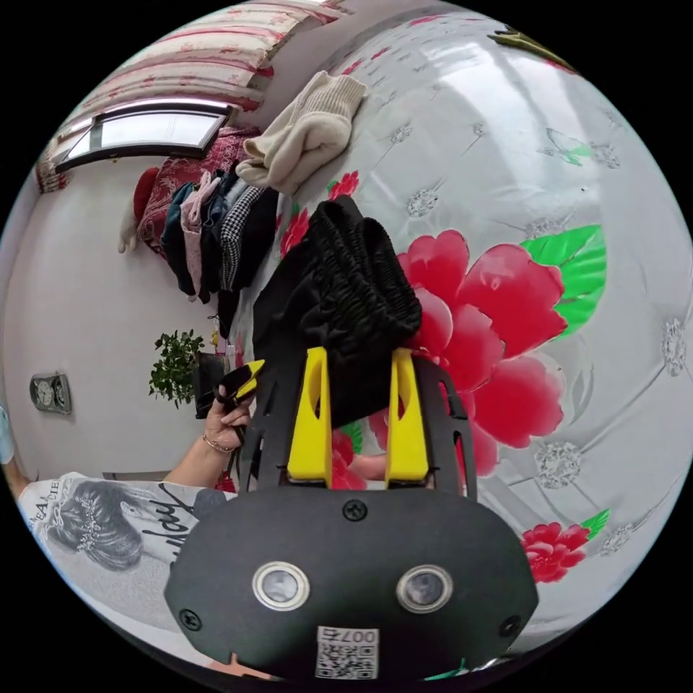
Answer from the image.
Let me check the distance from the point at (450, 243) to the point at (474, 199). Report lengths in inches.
1.7

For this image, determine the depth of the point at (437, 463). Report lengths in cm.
5.9

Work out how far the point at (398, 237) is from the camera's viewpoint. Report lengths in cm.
16.5

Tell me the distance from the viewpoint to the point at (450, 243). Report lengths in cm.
12.7

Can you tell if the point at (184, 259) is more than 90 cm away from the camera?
nope

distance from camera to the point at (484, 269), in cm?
10.9

